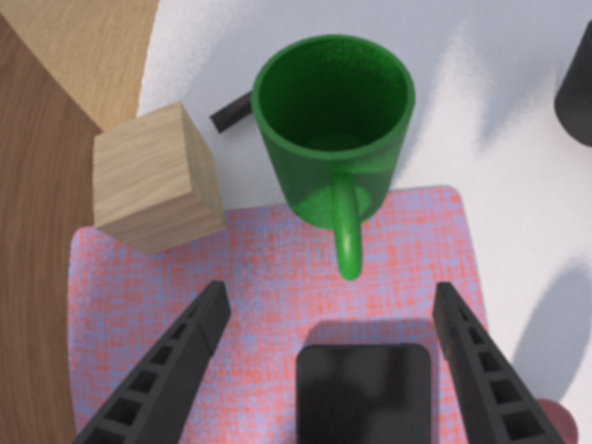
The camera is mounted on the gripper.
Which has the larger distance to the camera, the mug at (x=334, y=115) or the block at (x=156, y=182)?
The mug is more distant.
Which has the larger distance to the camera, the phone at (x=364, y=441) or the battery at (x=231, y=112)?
The battery is more distant.
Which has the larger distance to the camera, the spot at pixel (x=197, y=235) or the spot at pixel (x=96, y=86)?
The spot at pixel (x=96, y=86) is more distant.
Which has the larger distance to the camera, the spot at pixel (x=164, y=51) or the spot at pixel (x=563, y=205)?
The spot at pixel (x=164, y=51) is more distant.
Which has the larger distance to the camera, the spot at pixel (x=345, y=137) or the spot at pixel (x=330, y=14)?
The spot at pixel (x=330, y=14) is more distant.
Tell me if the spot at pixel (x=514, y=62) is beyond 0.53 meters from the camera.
no
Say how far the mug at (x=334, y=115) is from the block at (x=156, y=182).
About 0.106 meters, straight-line.
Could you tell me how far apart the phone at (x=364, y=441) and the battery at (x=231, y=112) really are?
Around 0.212 meters.
